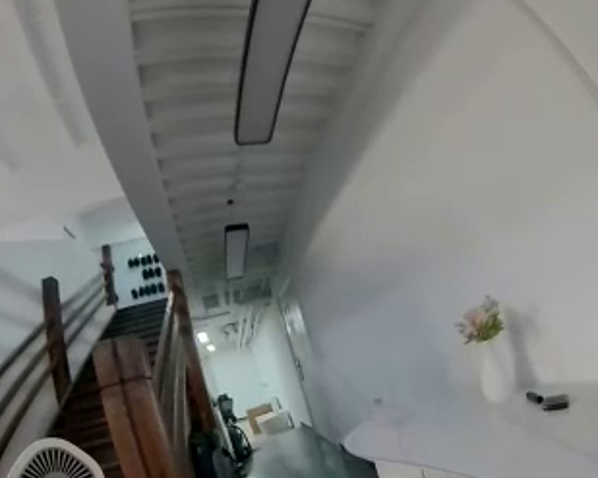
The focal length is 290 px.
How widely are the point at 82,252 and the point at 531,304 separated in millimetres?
5357

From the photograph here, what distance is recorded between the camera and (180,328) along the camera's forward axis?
2656 mm

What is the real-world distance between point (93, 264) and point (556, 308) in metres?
5.574

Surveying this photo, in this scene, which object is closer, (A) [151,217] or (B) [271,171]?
(A) [151,217]

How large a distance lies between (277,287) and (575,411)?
377.2 centimetres

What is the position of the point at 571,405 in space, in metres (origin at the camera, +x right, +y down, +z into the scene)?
(0.652, 0.347, 0.436)

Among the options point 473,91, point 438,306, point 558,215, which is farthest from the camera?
point 438,306

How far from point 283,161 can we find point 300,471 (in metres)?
2.915

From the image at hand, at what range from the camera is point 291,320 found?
3645 mm

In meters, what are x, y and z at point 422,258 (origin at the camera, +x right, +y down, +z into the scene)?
(0.544, 0.066, 1.239)

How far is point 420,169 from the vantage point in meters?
1.220

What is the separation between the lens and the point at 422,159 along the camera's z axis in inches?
47.50

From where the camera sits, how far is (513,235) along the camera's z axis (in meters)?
0.805

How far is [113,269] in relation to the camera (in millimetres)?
4907

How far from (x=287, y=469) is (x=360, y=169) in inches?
115.79

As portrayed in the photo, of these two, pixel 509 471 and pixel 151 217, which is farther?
pixel 151 217

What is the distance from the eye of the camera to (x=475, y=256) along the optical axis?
0.961 meters

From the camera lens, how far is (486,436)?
475 mm

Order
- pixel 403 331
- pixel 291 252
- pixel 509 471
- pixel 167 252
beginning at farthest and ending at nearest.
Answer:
pixel 291 252 → pixel 167 252 → pixel 403 331 → pixel 509 471

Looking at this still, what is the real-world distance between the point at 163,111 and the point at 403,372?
198.7cm

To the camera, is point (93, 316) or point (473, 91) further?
point (93, 316)

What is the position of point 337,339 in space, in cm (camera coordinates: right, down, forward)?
(30.7, 80.6, 226.2)

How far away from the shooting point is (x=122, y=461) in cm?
67.9
